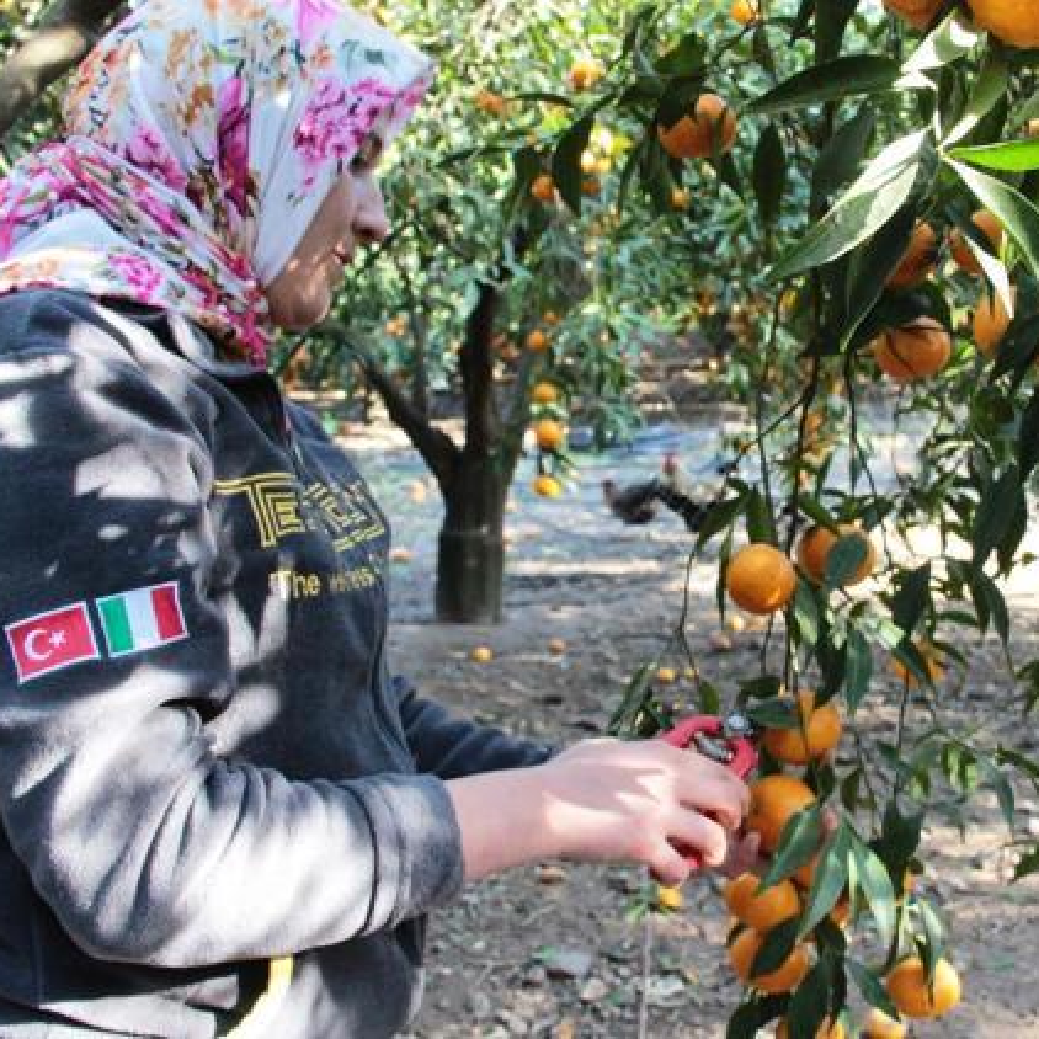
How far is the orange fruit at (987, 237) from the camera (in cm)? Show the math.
Opposite edges: (954, 262), (999, 224)
Physical size ≈ 5.0 cm
Size in pixels = √((999 − 954)² + (262 − 224)²) = 59 px
Focal length ≈ 1520 px
Distance = focal length × physical size ÷ size in pixels = 1520 × 5.0 ÷ 59 = 128.8 cm
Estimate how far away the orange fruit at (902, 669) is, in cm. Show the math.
Opposite edges: (892, 669), (943, 657)
Physical size ≈ 6.2 cm
Size in pixels = √((943 − 892)² + (669 − 657)²) = 52 px
Distance = focal length × physical size ÷ size in pixels = 1520 × 6.2 ÷ 52 = 181.2 cm
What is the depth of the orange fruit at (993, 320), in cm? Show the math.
Opposite edges: (1002, 295), (976, 347)
Physical size ≈ 5.6 cm
Size in pixels = √((1002 − 976)² + (347 − 295)²) = 58 px
Distance = focal length × physical size ÷ size in pixels = 1520 × 5.6 ÷ 58 = 146.8 cm
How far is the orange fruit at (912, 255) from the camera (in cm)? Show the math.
Opposite edges: (928, 222), (896, 288)
Physical size ≈ 6.0 cm
Size in pixels = √((928 − 896)² + (288 − 222)²) = 73 px
Distance = focal length × physical size ÷ size in pixels = 1520 × 6.0 ÷ 73 = 124.9 cm
